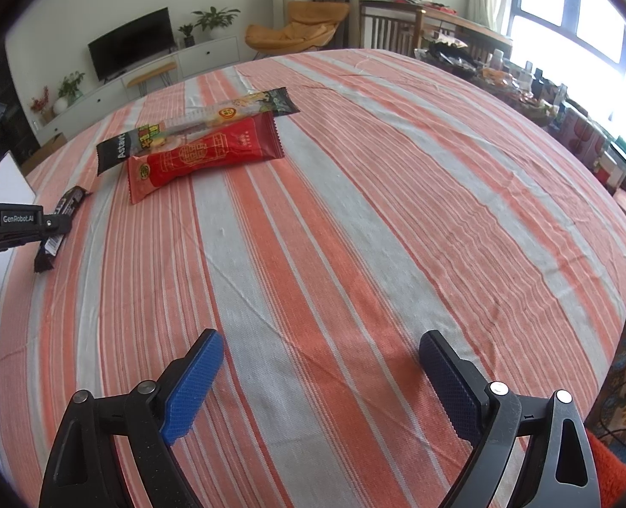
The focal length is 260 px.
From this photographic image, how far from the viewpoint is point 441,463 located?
0.08 metres

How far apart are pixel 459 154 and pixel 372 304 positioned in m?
0.18

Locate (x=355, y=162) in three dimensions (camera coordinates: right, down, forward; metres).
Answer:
(0.033, -0.072, 0.197)

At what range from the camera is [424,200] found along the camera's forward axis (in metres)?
0.17

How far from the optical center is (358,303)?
0.13 metres

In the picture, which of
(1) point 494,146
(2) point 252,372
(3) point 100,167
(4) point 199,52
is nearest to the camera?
(2) point 252,372

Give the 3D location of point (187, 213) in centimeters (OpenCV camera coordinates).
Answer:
(-9.0, -3.0, 17.2)

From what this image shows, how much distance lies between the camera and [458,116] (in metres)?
0.27

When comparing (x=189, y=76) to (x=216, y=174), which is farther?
(x=189, y=76)

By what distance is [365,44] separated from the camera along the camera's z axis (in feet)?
5.74

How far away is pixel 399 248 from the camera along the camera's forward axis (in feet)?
0.48

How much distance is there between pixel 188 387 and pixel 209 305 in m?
0.06

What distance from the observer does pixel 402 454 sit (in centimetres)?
8.4

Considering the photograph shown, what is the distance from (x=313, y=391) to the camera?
104 millimetres

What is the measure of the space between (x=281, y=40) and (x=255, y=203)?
1959mm

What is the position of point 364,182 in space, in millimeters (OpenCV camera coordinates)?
(37, -52, 182)

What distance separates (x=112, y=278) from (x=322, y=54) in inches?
23.24

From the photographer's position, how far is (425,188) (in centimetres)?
17.8

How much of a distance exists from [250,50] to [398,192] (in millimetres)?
2856

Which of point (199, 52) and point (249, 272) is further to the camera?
point (199, 52)

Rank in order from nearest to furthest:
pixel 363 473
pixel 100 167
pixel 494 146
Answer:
1. pixel 363 473
2. pixel 100 167
3. pixel 494 146

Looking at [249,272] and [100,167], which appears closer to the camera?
[249,272]

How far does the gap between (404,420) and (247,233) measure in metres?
0.13
